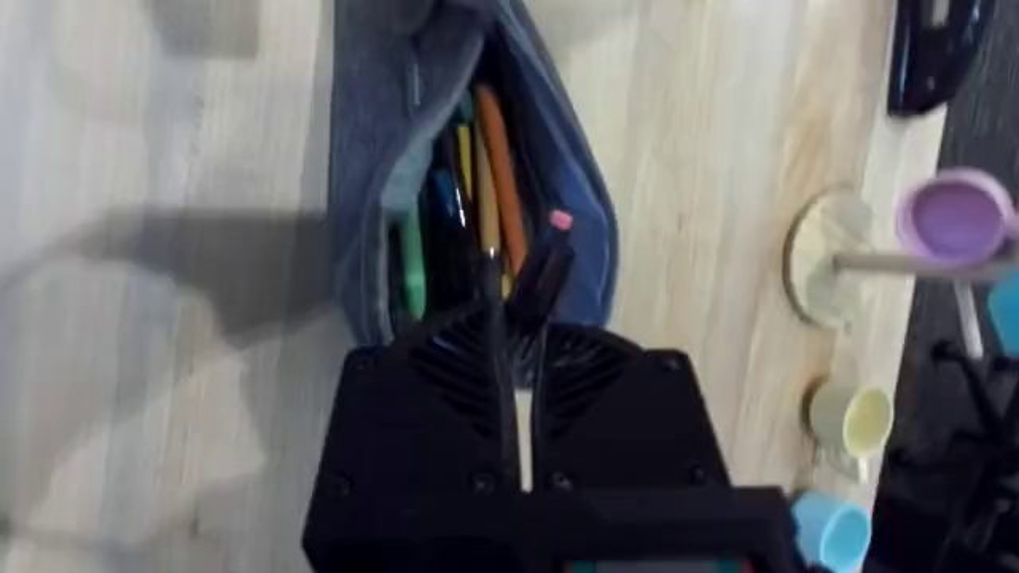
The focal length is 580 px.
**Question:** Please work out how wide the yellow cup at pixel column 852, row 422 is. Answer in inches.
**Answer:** 2.5

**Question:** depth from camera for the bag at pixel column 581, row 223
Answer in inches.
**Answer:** 10.6

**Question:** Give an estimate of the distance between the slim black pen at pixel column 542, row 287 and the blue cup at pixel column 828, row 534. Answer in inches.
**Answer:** 15.4

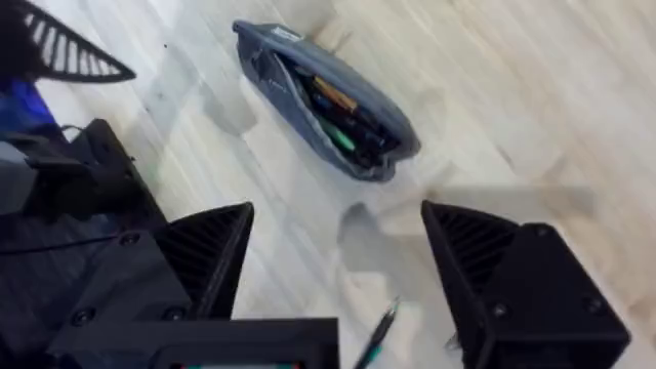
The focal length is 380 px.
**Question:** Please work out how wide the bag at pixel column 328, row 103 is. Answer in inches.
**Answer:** 3.6

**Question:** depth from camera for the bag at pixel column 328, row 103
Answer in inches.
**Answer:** 15.8

